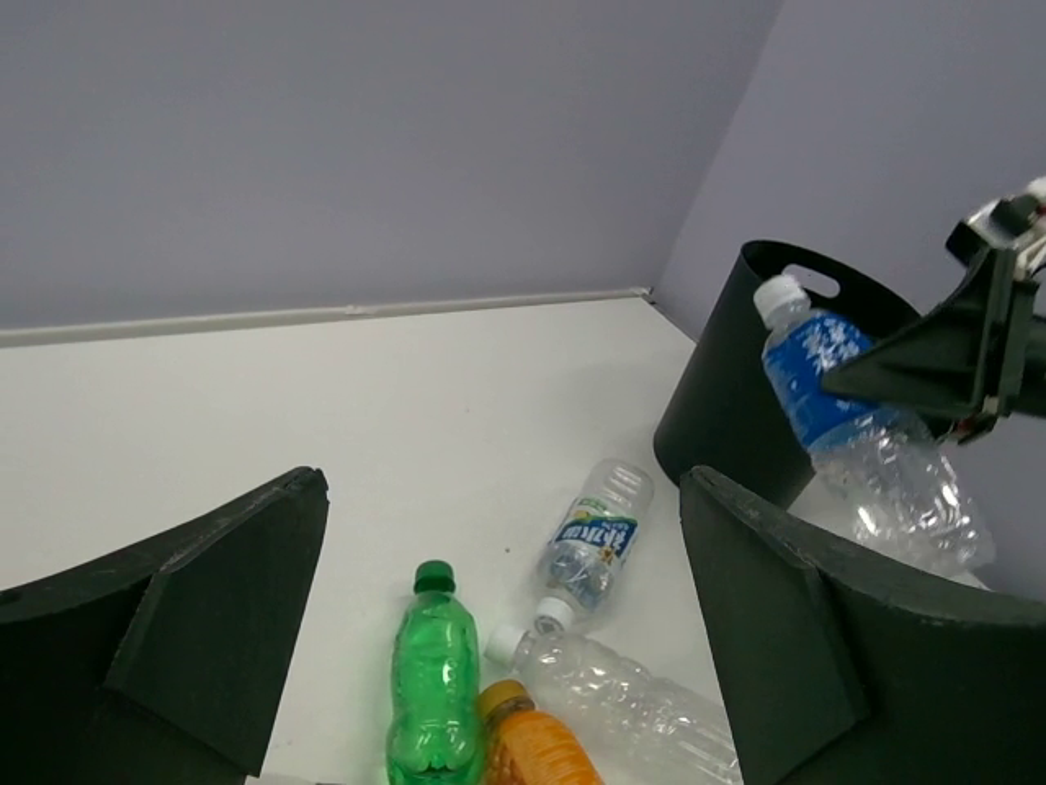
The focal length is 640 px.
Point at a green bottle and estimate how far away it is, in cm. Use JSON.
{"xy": [433, 744], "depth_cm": 38.4}
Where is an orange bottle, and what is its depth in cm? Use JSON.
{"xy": [535, 751], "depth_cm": 38.5}
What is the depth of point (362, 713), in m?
0.427
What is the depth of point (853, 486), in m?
0.360
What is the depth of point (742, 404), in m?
0.628
